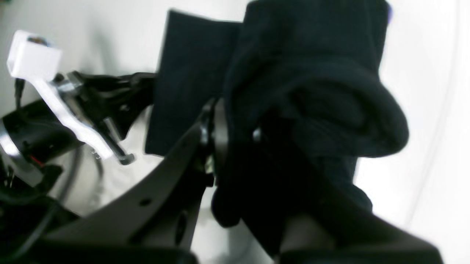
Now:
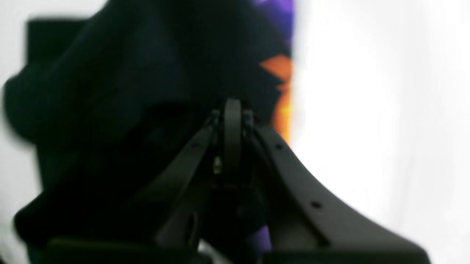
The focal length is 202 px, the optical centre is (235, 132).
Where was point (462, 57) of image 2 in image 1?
out of view
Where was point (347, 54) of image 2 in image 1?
[394, 73]
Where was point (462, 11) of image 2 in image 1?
out of view
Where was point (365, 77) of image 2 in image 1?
[405, 92]
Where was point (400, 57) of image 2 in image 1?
[435, 81]
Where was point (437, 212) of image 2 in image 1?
[450, 209]
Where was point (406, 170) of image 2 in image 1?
[428, 169]
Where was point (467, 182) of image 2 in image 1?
out of view
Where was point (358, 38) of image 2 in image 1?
[404, 63]
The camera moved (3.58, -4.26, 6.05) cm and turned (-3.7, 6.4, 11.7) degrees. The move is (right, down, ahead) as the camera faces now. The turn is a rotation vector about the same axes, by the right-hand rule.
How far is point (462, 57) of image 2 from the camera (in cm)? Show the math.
Same point in image 1: out of view, so can't triangulate
Depth ≈ 14.2 cm
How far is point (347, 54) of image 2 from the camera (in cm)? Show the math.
Same point in image 1: (394, 73)
Lens distortion: small
Without the rotation = (394, 73) rotated by (3.7, -6.4, -11.7) degrees = (348, 36)
Parallax in y = 36 − 54 = -18 px
Pixels from centre = 36 − 132 = -96 px
Depth = (focal length × move down − pixels from centre × move ahead) ÷ parallax = (202 × (-4.26) − (-96) × 6.05) ÷ (-18) = (-860.52 − (-580.8)) ÷ (-18) = -279.72 ÷ (-18) = 15.5 cm
